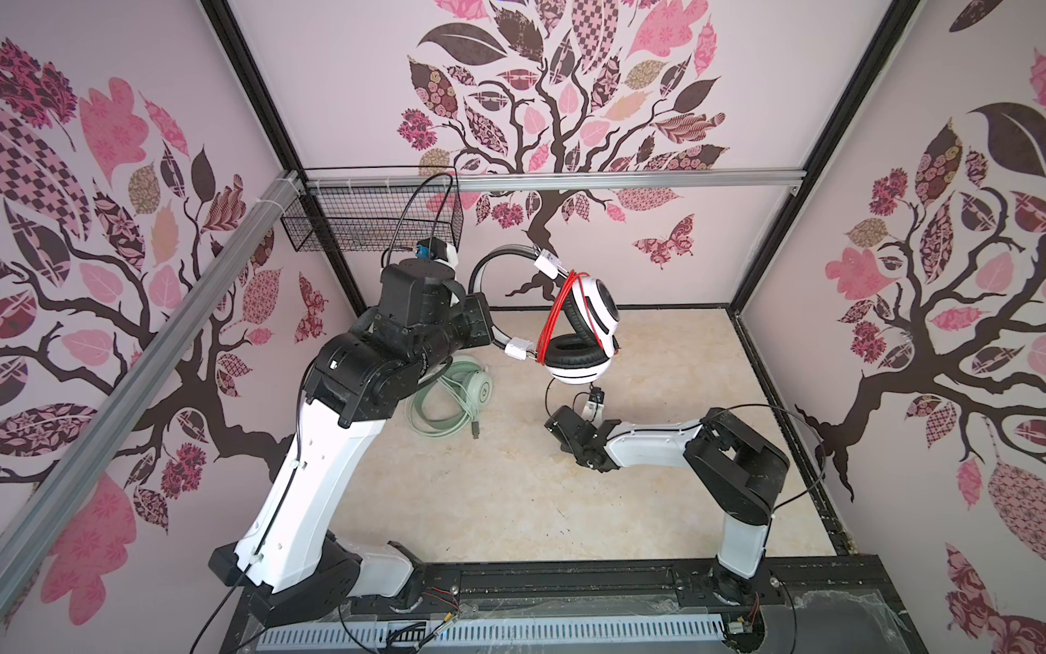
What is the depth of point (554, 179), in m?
0.954
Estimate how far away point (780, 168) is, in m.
0.960
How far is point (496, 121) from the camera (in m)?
0.853
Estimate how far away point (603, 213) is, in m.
1.042
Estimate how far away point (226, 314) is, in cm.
72.5
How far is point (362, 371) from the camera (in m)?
0.357
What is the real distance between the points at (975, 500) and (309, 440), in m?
0.940
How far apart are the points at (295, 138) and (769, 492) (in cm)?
110.0
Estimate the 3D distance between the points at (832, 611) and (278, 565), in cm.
92.0
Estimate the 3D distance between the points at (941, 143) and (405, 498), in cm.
119.1
